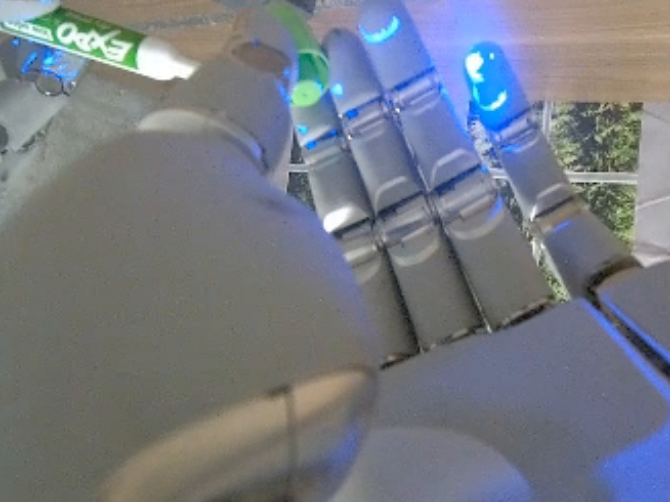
### Where along the depth axis is the green EXPO label at (107,50), counting from the camera in centimetres?
Around 23.9cm.

### Can you tell how far pixel (584,117) is from the camera in centimetres?
About 51.1cm.

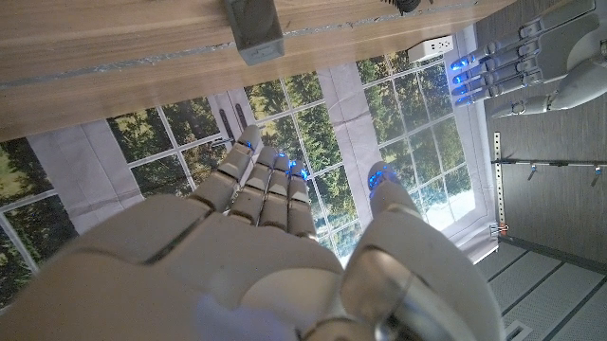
### Where along the depth axis is the block at (253,26), counting from the camera in centimetres?
Around 23.4cm.

### Can you tell how far pixel (280,16) is from the camera in centimetres?
About 29.9cm.

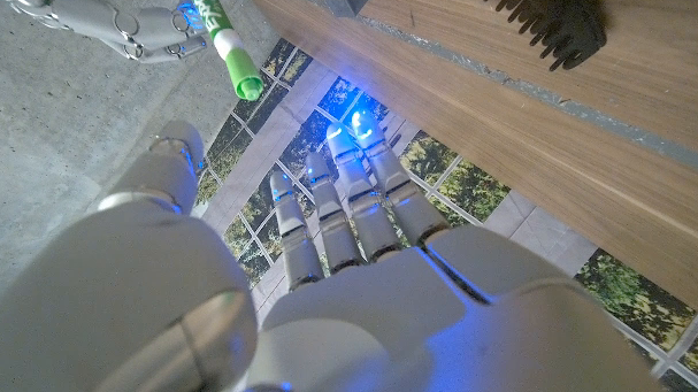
### Where along the depth axis is pixel (278,163), counting from the camera in centimetres?
Around 79.3cm.

### Can you tell how far pixel (78,193) is from the camera in centimetres?
About 84.7cm.

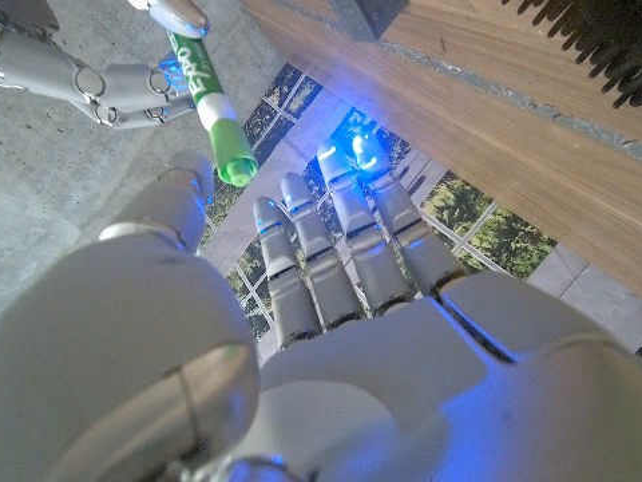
### Where along the depth axis is pixel (229,35), counting from the camera in centimetres?
Around 93.0cm.

### Can you tell how far pixel (466,147) is from the camera in centimetres?
About 45.8cm.

